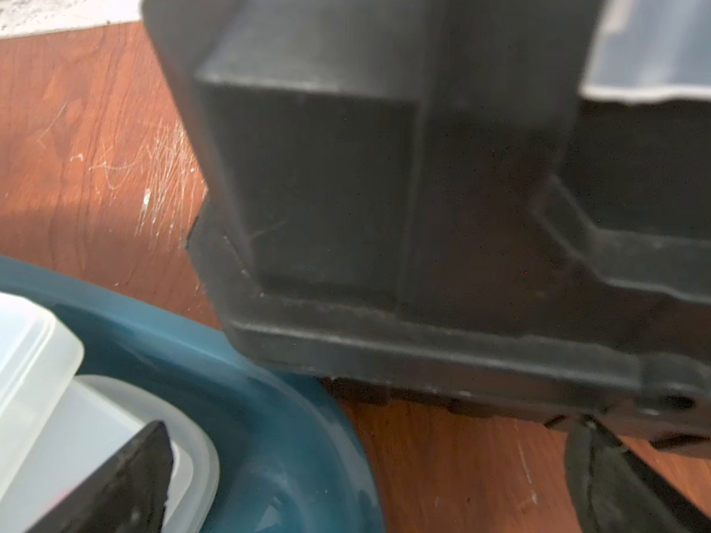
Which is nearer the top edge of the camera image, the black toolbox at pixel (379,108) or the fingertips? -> The black toolbox at pixel (379,108) is closer to the top edge than the fingertips.
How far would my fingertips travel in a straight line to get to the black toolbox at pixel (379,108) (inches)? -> The straight-line distance between the gripper tips and the black toolbox at pixel (379,108) is 3.0 in.
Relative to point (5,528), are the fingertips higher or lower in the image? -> The fingertips are higher in the image.
